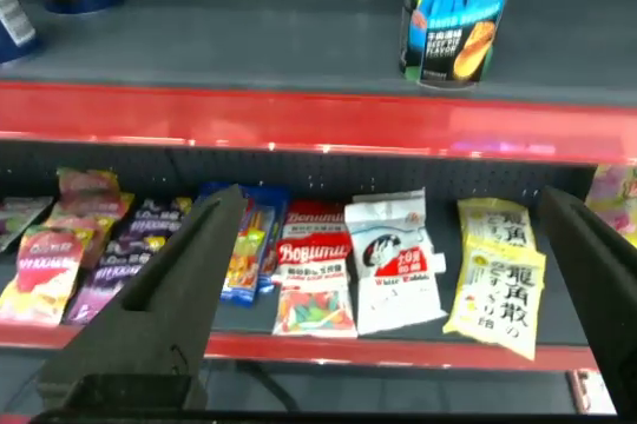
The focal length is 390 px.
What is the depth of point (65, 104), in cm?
27.5
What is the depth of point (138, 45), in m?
0.315
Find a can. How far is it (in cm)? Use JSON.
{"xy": [452, 42], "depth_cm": 24.4}
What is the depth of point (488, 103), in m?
0.264
